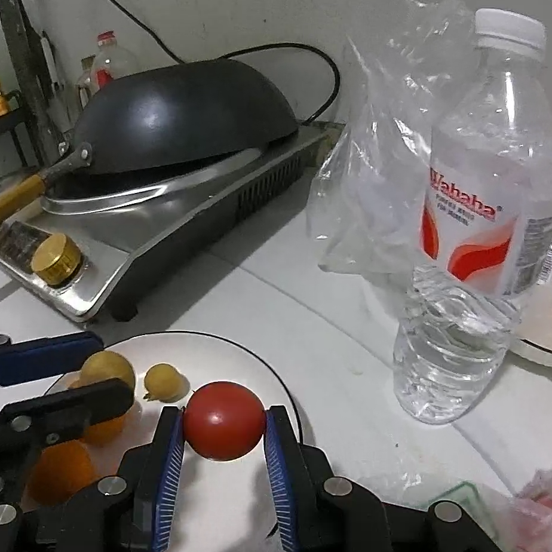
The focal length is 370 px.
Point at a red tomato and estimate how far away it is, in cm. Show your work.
Position in the image: (226, 420)
Edges: (224, 381), (224, 460)
Size in the image = 460 - 381 = 79 px
Actual size ~ 2.6 cm
Depth = focal length * actual size / size in the image = 370 * 2.6 / 79 = 12.2 cm
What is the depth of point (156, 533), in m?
0.069
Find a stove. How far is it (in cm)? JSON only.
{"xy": [132, 235], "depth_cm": 27.4}
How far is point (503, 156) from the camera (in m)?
0.098
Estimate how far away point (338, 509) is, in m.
0.070
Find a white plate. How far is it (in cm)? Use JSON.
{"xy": [226, 504], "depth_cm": 18.4}
